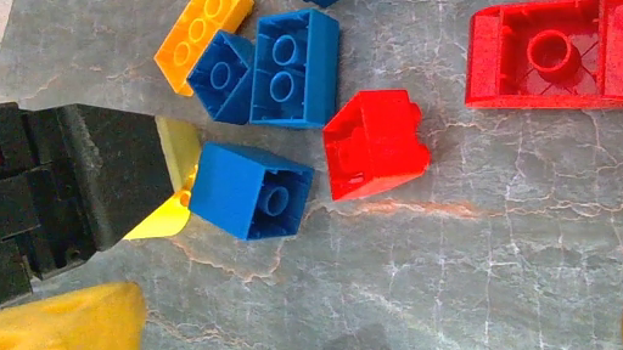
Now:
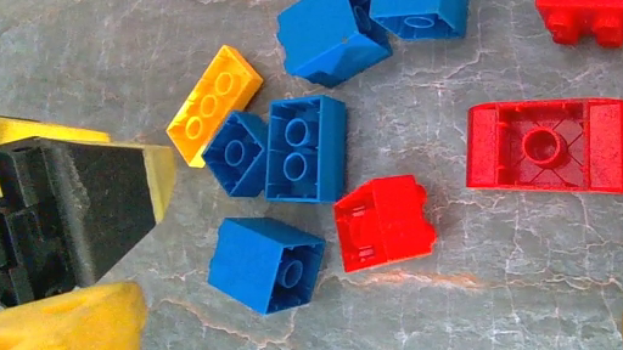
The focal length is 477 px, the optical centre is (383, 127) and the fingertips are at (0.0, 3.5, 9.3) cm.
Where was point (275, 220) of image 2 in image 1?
[263, 150]
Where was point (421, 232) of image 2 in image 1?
[414, 151]
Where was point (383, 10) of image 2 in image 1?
out of view
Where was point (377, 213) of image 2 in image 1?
[365, 129]
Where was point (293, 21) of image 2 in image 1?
out of view
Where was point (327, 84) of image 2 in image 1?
[322, 3]
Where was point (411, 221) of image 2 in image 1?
[403, 139]
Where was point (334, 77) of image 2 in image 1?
out of view
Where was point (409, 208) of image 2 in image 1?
[401, 125]
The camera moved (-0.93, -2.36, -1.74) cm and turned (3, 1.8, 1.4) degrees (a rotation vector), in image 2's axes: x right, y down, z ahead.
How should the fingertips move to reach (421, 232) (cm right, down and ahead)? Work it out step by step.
In image 1: (414, 151)
Lens distortion: small
Corrected for the turn = (414, 151) rotated by (-3, -1.8, -1.4) degrees = (400, 175)
Disparity in y = 175 − 232 = -57 px
Pixels from centre = 175 − 127 = 48 px
Depth = (focal length × move down − pixels from centre × move ahead) / disparity = (477 × (-2.36) − 48 × (-1.74)) / (-57) = (-1125.72 − (-83.52)) / (-57) = -1042.2 / (-57) = 18.3 cm
Right of the camera = (x − centre x) × depth / focal length = (421 − 383) × 18.3 / 477 = 1.5 cm
Down from the camera = (y − centre y) × depth / focal length = (232 − 127) × 18.3 / 477 = 4.0 cm
From the fingertips = (right, down, depth) − fingertips = (1.5, 4.0, 18.3) − (0.0, 3.5, 9.3) = (1.5, 0.5, 9.0) cm
Between the fingers? no
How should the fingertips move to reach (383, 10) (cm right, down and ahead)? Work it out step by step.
In image 1: out of view, so can't triangulate
Depth by eye ≈ 19.5 cm
Right of the camera = (x − centre x) × depth / focal length = (383 − 383) × 19.5 / 477 = 0.0 cm
Down from the camera = (y − centre y) × depth / focal length = (10 − 127) × 19.5 / 477 = -4.8 cm
From the fingertips = (right, down, depth) − fingertips = (0.0, -4.8, 19.5) − (0.0, 3.5, 9.3) = (0.0, -8.3, 10.2) cm
Between the fingers? no
